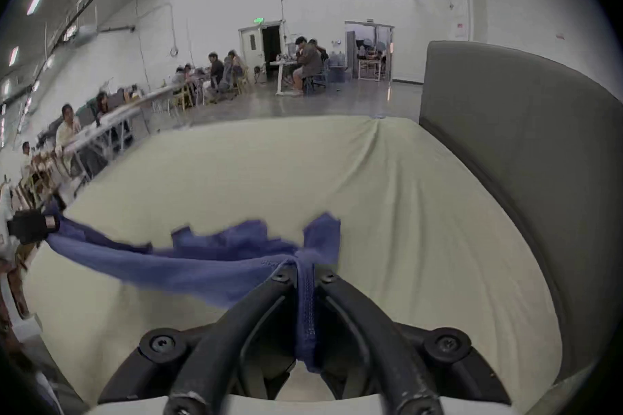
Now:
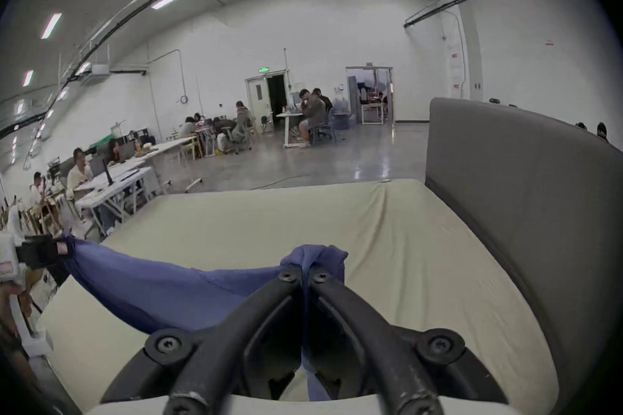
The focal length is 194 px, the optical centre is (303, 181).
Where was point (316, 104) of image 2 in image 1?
[312, 53]
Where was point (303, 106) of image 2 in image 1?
[298, 55]
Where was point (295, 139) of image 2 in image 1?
[288, 88]
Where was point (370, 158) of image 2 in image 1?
[364, 109]
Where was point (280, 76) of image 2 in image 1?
[276, 27]
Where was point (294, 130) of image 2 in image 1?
[288, 79]
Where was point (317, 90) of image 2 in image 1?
[314, 41]
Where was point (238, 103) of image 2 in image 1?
[231, 53]
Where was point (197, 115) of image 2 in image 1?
[188, 66]
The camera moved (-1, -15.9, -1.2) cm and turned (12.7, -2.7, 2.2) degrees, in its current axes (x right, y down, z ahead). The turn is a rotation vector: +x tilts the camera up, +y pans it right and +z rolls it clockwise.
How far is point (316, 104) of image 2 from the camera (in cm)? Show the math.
Match in image 1: (312, 53)
Lens distortion: too large to triangulate
Depth ≈ 382.9 cm
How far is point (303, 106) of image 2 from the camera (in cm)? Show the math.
Match in image 1: (298, 55)
Lens distortion: too large to triangulate
Depth ≈ 396.4 cm
